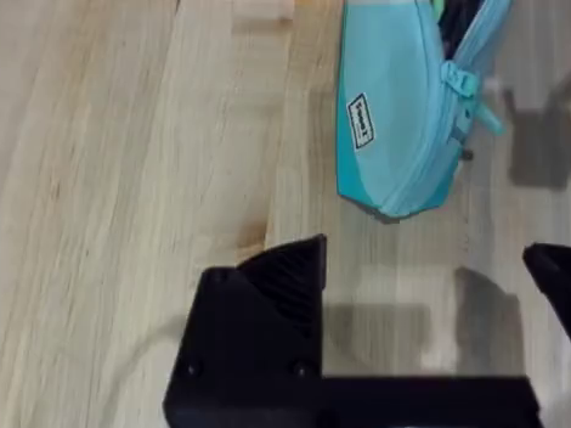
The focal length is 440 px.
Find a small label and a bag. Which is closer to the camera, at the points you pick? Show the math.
Small label: at (360, 119), depth ~ 28.7 cm
Bag: at (399, 122), depth ~ 25.8 cm
Comparison: 25.8 < 28.7
Answer: bag
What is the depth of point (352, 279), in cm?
30.1
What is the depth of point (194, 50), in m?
0.34
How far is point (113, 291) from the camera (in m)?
0.29
